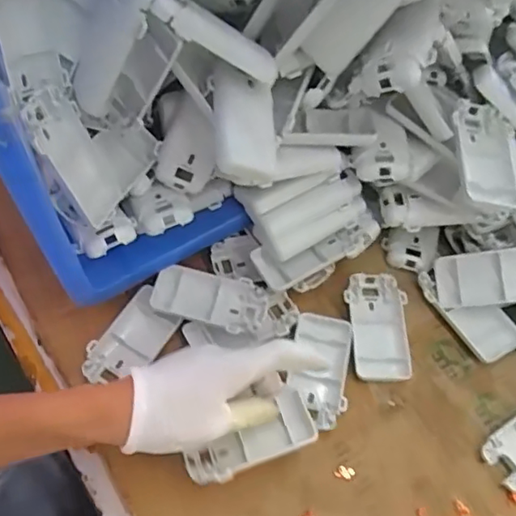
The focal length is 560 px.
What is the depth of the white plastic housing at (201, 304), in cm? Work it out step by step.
Edge pixels: (154, 283), (265, 316)
Actual size: about 10.0 cm
Size in pixels = sqrt((265 - 154)^2 + (316 - 283)^2) = 116 px
Distance from the camera = focal length * actual size / size in pixels = 560 * 10.0 / 116 = 48.3 cm
